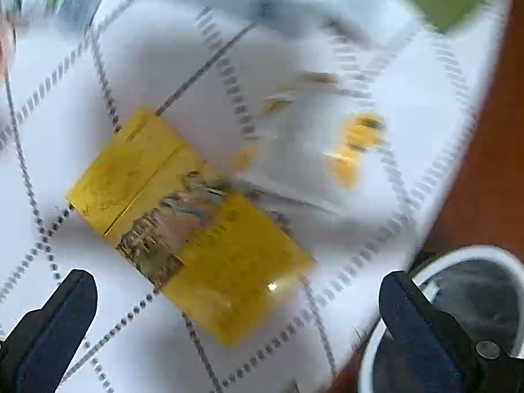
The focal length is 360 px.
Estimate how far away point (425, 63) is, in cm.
16.4
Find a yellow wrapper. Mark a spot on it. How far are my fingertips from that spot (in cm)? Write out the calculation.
Where the fingertips would meet: pixel (240, 271), depth ~ 12.9 cm
Yellow wrapper: pixel (216, 256), depth ~ 16.1 cm
Ahead = object depth - fingertip depth = 16.1 - 12.9 = 3.2 cm
Right of the fingertips ~ -1.1 cm
Down from the fingertips ~ 0.2 cm
Straight-line distance = sqrt(ahead**2 + right**2 + down**2) = sqrt(3.2**2 + (-1.1)**2 + 0.2**2) = 3.4 cm
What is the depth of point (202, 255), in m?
0.16
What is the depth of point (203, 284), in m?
0.16
